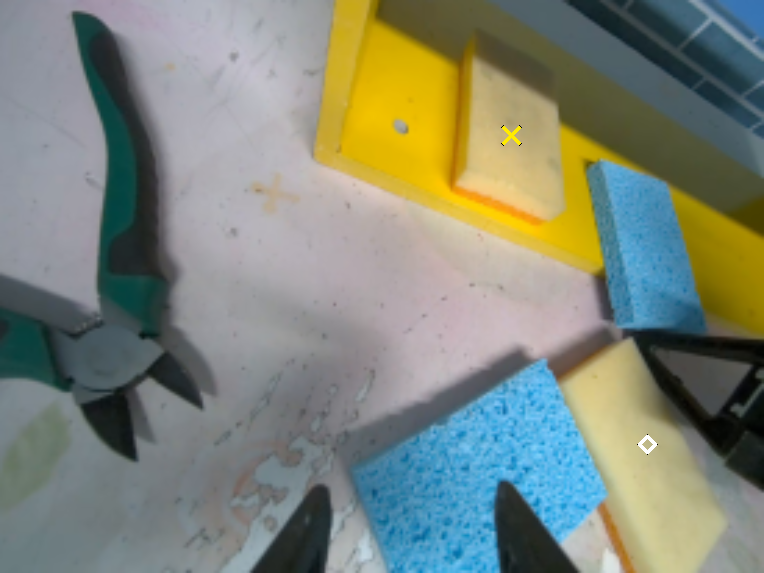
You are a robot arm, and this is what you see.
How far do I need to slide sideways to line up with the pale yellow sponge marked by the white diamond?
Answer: right: 14.3 cm
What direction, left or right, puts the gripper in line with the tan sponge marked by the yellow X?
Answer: right
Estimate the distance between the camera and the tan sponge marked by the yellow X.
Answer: 20.2 cm
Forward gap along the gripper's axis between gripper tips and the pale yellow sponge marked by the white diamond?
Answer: 7.6 cm
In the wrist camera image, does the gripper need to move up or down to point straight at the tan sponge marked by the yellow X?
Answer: up
